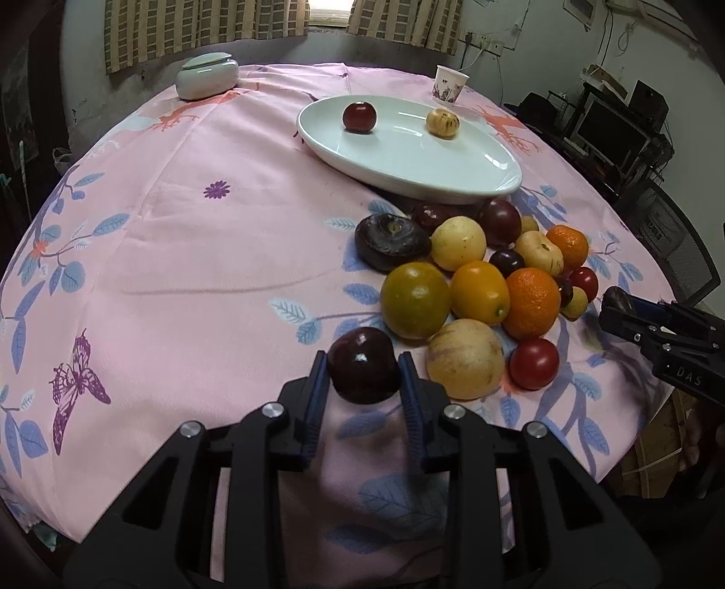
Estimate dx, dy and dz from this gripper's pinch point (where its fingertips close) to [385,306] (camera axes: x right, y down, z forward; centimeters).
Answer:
(1.2, -2.6, 0.7)

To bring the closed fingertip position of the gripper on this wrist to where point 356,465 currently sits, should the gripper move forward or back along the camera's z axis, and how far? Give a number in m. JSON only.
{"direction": "back", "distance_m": 0.032}

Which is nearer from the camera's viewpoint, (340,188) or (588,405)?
(588,405)

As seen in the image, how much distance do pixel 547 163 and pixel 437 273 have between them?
42.4 centimetres

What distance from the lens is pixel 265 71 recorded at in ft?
1.690

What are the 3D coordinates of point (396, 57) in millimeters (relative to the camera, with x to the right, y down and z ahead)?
(151, -1017, 913)

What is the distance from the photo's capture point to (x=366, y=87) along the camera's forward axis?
473 millimetres

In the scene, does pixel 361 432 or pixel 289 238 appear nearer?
pixel 361 432

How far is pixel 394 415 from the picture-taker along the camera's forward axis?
120 mm

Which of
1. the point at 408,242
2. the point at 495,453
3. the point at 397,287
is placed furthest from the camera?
the point at 408,242

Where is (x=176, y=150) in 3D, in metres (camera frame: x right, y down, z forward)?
(-0.220, -0.162, 0.245)

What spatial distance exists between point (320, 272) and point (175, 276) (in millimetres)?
98

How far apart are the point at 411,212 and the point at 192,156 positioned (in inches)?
9.58

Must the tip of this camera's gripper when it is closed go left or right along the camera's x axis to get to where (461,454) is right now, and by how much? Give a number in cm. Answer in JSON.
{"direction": "right", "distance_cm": 2.5}

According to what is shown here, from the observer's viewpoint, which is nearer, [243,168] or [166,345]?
[166,345]

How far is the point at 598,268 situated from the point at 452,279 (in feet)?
0.732

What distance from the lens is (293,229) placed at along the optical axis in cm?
19.1

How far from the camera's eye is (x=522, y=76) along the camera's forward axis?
964 millimetres

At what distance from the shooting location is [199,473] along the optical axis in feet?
0.166

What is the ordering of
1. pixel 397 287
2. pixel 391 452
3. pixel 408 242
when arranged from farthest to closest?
pixel 408 242 > pixel 397 287 > pixel 391 452

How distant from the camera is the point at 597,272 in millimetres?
223

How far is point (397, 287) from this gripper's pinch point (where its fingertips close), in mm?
39

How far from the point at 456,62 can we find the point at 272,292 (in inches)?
54.78

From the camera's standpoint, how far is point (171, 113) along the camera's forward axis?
13.09 inches

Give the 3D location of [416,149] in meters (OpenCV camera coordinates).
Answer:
(0.063, -0.161, 0.292)

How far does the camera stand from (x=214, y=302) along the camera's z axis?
0.147 metres
